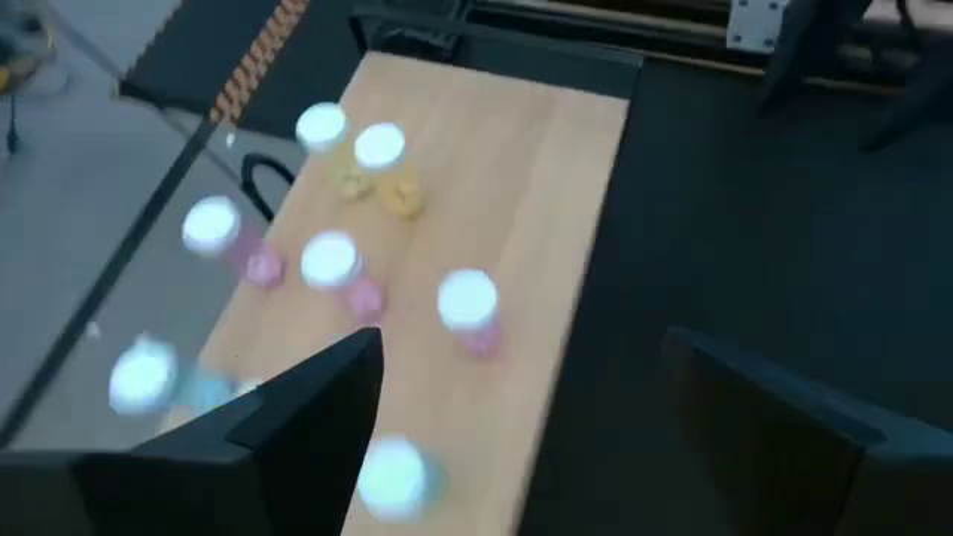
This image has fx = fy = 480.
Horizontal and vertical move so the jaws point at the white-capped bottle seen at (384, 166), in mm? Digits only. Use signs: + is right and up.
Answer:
-59, 23
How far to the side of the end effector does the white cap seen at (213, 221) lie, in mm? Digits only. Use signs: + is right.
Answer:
-144
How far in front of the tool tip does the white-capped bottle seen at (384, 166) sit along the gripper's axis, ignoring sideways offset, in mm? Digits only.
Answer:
153
